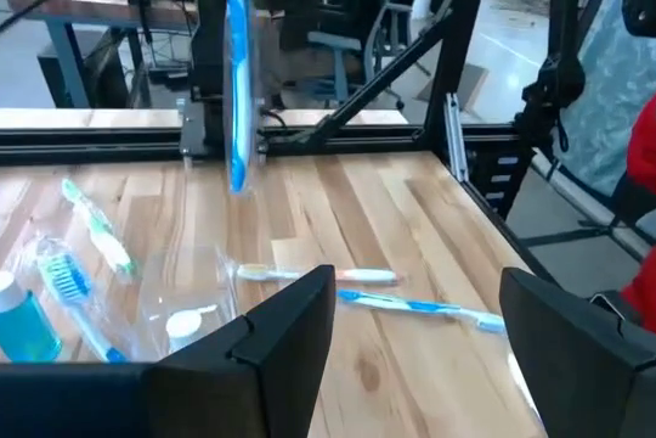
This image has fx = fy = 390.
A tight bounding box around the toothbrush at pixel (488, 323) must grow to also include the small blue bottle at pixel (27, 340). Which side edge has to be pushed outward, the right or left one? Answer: Left.
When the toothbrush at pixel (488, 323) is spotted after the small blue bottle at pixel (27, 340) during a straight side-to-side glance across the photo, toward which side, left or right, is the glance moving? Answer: Right.
